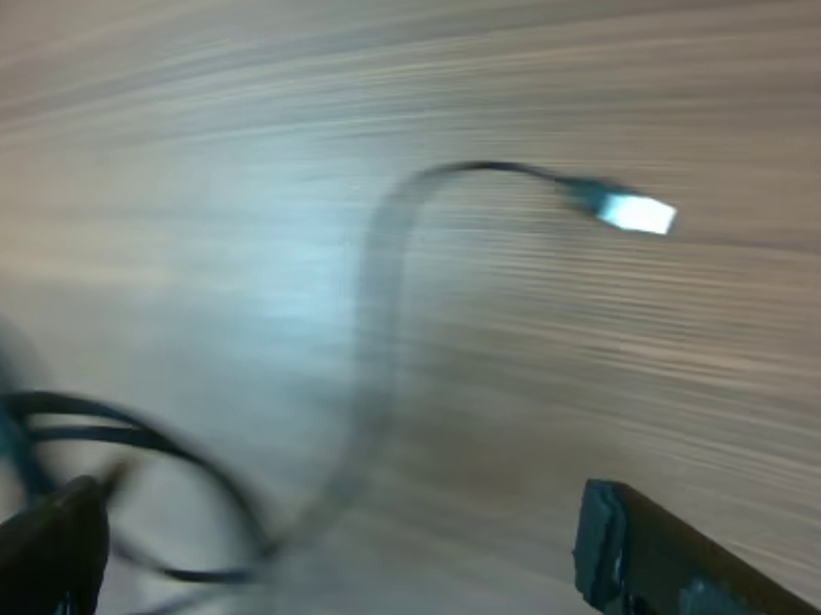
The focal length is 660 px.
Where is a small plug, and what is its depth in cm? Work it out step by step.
Pixel: (633, 212)
Edges: (568, 187), (671, 226)
Span in the image = √((671 − 568)² + (226 − 187)²) = 110 px
Real span ≈ 4.4 cm
Distance = focal length × real span / span in the image = 660 × 4.4 / 110 = 26.4 cm
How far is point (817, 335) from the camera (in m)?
0.22
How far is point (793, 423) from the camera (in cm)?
21.9
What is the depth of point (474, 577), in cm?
26.1
